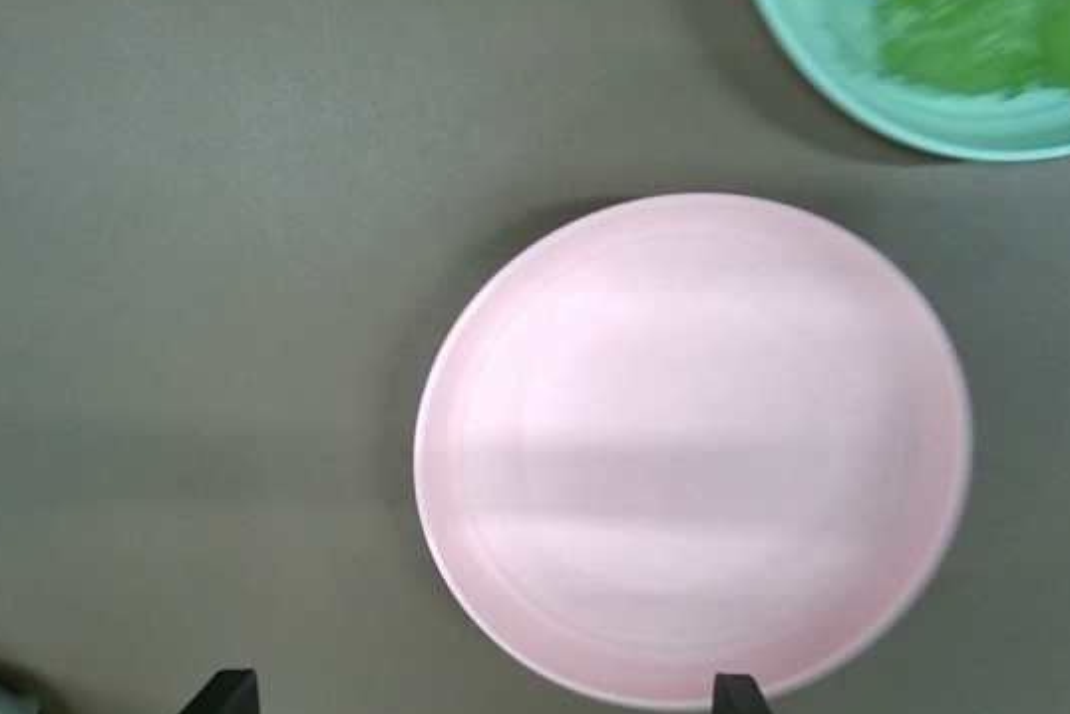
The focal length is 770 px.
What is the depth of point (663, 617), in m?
0.321
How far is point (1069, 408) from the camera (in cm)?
30.2
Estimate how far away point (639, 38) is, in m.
0.263
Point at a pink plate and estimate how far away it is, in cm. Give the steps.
Location: (693, 448)
Opposite edges: (416, 501), (968, 399)
Apparent size = √((968 − 416)² + (501 − 399)²) = 561 px
True size ≈ 20.5 cm
Depth = focal length × true size ÷ apparent size = 770 × 20.5 ÷ 561 = 28.1 cm
